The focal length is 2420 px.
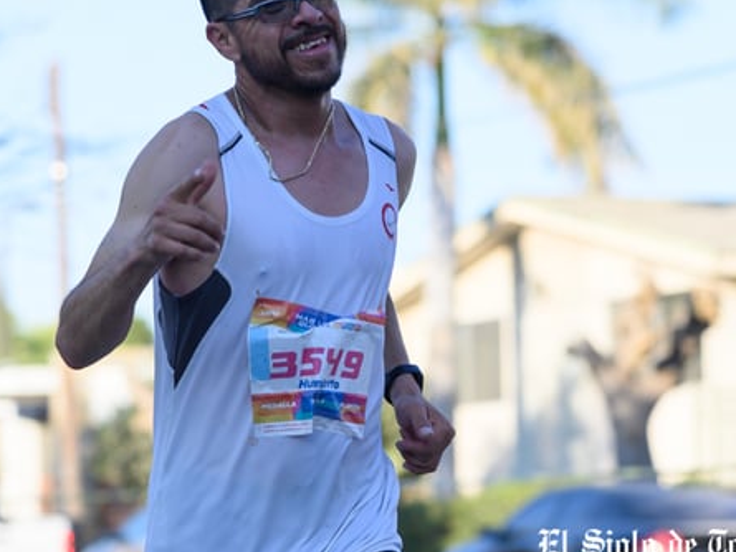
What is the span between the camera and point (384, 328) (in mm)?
4976

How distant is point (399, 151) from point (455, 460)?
30415 millimetres

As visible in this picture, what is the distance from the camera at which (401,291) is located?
3675 centimetres

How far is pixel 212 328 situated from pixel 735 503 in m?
14.1

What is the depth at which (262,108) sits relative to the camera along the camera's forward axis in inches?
191

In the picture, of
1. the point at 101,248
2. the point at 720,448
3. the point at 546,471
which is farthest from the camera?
the point at 546,471

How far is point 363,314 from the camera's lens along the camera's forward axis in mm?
4736

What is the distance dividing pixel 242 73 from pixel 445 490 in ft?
85.7

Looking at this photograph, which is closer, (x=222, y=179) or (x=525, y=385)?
(x=222, y=179)

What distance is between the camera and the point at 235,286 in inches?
180

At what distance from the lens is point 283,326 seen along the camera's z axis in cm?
459

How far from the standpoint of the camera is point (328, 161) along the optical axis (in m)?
4.83

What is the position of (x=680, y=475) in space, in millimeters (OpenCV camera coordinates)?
(3119, 1990, 24294)

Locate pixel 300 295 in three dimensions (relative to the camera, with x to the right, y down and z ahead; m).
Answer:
(-0.13, 0.04, 4.61)

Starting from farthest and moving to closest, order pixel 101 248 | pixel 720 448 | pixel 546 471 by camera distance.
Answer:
pixel 546 471 → pixel 720 448 → pixel 101 248

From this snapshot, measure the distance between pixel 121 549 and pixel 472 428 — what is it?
43.8 feet

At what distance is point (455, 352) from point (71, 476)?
19.5 ft

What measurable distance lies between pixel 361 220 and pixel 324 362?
0.30 meters

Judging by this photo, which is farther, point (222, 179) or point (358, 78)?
point (358, 78)

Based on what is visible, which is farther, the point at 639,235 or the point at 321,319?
the point at 639,235

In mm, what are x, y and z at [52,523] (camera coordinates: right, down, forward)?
(-3522, 2757, 26922)

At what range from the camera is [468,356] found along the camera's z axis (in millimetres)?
36689

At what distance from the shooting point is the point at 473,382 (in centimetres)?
3663
